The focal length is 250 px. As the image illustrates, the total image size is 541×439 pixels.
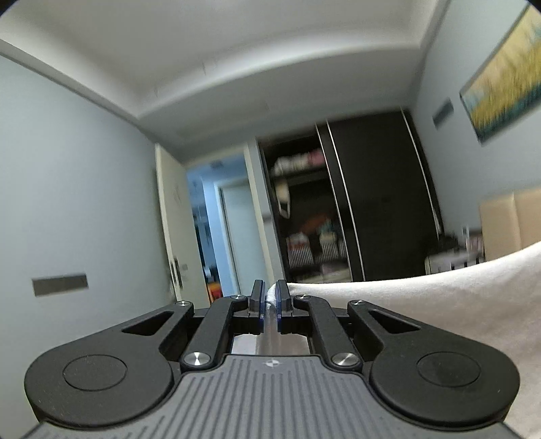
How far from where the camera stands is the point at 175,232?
86.73 inches

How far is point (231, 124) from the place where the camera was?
2.598 metres

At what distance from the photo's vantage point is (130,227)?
1871 mm

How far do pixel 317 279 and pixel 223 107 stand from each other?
2.029 metres

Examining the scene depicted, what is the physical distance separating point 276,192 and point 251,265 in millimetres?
1355

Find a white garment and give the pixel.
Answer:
(440, 304)

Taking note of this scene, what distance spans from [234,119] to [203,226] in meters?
2.160

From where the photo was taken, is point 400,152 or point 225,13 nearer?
point 225,13

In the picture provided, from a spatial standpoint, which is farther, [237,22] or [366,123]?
[366,123]

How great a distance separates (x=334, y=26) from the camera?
1647 millimetres

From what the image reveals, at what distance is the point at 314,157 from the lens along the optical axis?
2.752 meters

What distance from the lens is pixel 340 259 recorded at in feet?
8.622

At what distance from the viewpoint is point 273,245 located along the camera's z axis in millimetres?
2609

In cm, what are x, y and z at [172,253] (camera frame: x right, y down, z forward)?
(-87.0, 24.1, 204.5)

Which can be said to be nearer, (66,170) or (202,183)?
(66,170)

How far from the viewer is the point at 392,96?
238.9 centimetres

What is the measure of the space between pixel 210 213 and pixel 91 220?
2.594 metres

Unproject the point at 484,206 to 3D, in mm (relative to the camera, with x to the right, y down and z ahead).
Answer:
(1560, -140, 1382)
